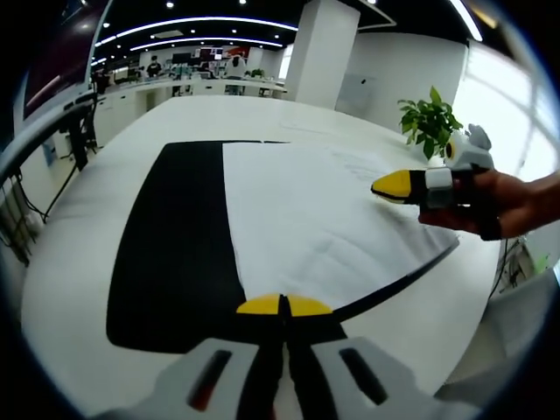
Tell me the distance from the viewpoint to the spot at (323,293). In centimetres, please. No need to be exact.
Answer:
The z-distance from the camera to the spot at (323,293) is 13cm.
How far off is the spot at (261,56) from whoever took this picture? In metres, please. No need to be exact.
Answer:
Relative to the camera, the spot at (261,56) sits at a depth of 5.33m.
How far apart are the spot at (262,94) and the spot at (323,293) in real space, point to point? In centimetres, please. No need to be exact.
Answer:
The Euclidean distance from the spot at (262,94) to the spot at (323,293) measures 546cm.
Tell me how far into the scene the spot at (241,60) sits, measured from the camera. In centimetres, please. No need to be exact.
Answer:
The spot at (241,60) lies at roughly 320cm from the camera.
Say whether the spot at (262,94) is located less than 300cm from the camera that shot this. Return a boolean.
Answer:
false
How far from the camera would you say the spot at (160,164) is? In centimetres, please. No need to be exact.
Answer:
Relative to the camera, the spot at (160,164) sits at a depth of 22cm.
